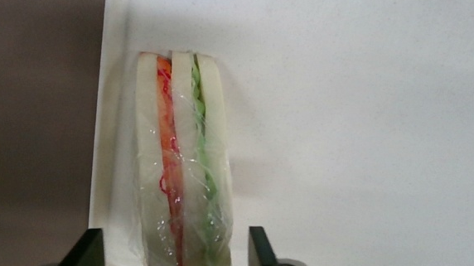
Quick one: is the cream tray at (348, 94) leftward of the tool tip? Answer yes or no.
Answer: No.
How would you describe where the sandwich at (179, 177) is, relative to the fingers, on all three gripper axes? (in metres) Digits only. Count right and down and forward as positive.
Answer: (-0.009, -0.026, 0.011)
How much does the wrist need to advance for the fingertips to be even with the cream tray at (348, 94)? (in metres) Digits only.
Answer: 0.069
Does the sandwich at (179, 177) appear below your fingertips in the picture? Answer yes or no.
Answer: No.
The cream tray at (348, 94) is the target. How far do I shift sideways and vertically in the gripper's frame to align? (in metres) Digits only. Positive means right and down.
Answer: (0.102, -0.067)
